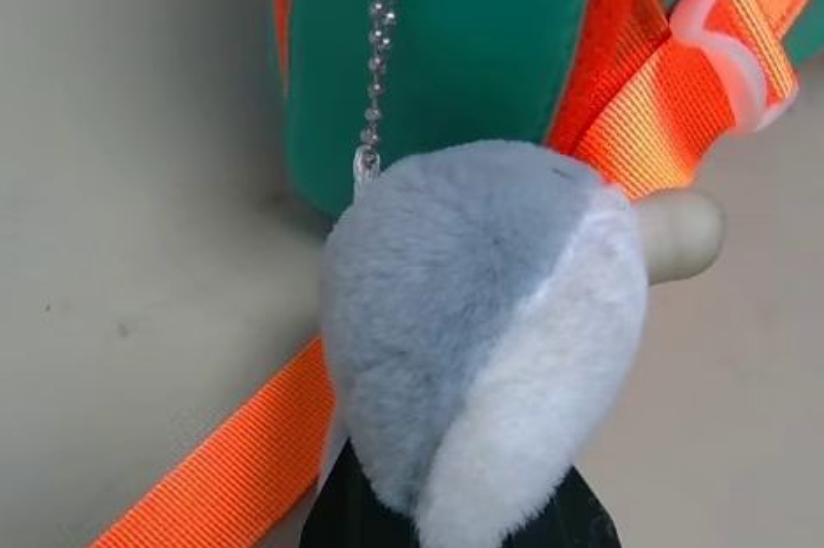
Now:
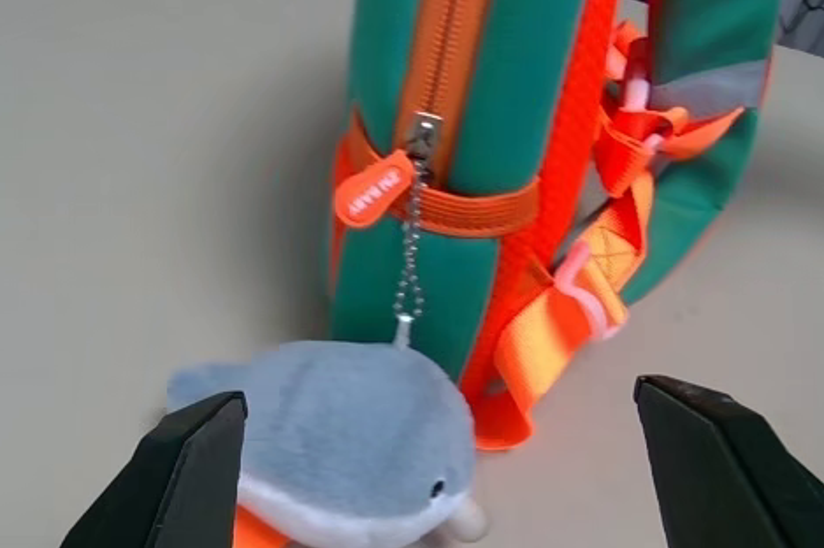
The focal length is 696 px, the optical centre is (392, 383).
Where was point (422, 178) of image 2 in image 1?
out of view
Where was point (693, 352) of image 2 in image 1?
[818, 163]
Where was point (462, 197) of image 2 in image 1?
out of view
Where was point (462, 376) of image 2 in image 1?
hidden
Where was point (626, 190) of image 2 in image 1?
out of view
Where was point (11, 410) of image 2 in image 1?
out of view
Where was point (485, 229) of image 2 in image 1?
out of view
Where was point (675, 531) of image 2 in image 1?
on the gripper
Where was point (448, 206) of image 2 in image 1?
out of view
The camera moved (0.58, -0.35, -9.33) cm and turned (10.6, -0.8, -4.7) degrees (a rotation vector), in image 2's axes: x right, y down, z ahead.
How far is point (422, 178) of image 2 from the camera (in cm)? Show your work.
Same point in image 1: out of view, so can't triangulate
Depth: about 20.2 cm
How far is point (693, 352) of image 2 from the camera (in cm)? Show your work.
Same point in image 1: (818, 163)
Lens distortion: small
Corrected for the turn = (818, 163) rotated by (-10.6, 0.8, 4.7) degrees = (827, 331)
Parallax in x = 827 - 693 = 134 px
Pixels from centre = 827 - 392 = 435 px
Depth = (focal length * move right - pixels from centre * move ahead) / parallax = (696 * 0.58 - 435 * (-9.33)) / 134 = (403.68 - (-4058.55)) / 134 = 4462.23 / 134 = 33.3 cm
